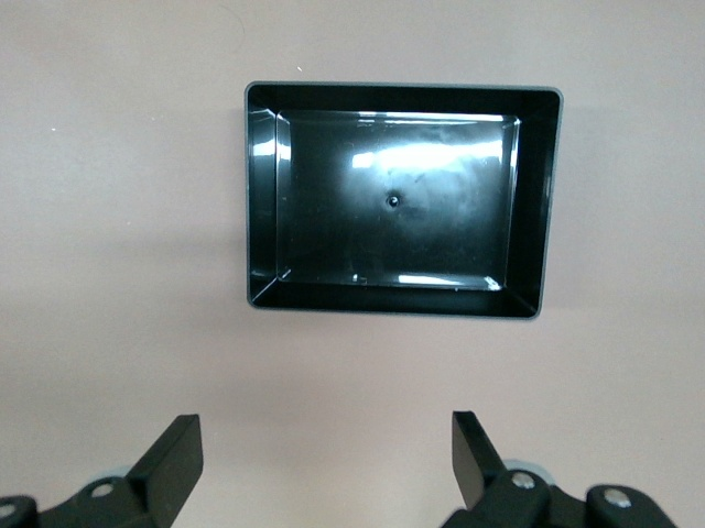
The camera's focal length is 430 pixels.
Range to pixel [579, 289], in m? It's roughly 0.552 m from the lens.
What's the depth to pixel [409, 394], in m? It's roughly 0.593 m from the lens.
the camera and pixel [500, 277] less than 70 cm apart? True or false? true
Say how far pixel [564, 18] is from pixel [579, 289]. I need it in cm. My estimate is 33.1 cm.
